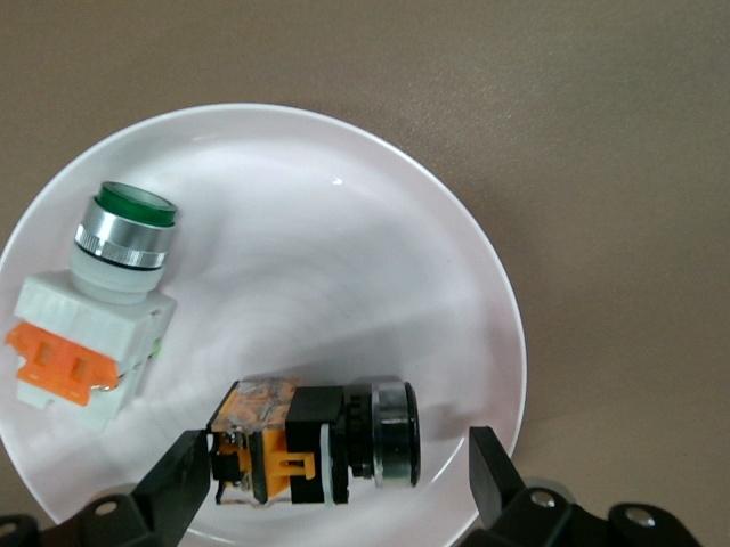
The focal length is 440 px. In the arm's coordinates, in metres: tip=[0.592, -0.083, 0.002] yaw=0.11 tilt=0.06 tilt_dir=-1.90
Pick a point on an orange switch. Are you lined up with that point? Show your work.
Orange switch: pixel (313, 445)
Going straight down, the gripper lands at: (338, 435)
Offset right in the image ≈ -0.006 m
Offset up in the image ≈ 0.011 m (as if seen from straight overhead; perspective puts the point's pixel below the landing spot)
Image right, in the arm's axes = (cos(yaw), sin(yaw)) = (cos(0.11), sin(0.11)) = (0.994, 0.110)
Image up, in the arm's axes = (-sin(yaw), cos(yaw)) = (-0.110, 0.994)
Move = offset right × image right + offset up × image up = -0.006 × (0.994, 0.110) + 0.011 × (-0.110, 0.994) = (-0.007, 0.010) m
New position = tip + move = (0.592, -0.083) + (-0.007, 0.010) = (0.585, -0.073) m
Length of the move = √((-0.007)² + 0.010²) = 0.012 m
Lined up (within 0.02 m)? 0.012 < 0.02, so yes
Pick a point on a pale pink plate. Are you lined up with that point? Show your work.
Pale pink plate: pixel (319, 261)
Going straight down, the gripper lands at: (338, 435)
Offset right in the image ≈ -0.006 m
Offset up in the image ≈ 0.064 m
Image right, in the arm's axes = (cos(yaw), sin(yaw)) = (cos(0.11), sin(0.11)) = (0.994, 0.110)
Image up, in the arm's axes = (-sin(yaw), cos(yaw)) = (-0.110, 0.994)
Move = offset right × image right + offset up × image up = -0.006 × (0.994, 0.110) + 0.064 × (-0.110, 0.994) = (-0.013, 0.063) m
New position = tip + move = (0.592, -0.083) + (-0.013, 0.063) = (0.579, -0.020) m
Length of the move = √((-0.013)² + 0.063²) = 0.064 m
Lined up (within 0.02 m)? 0.064 ≥ 0.02, so no
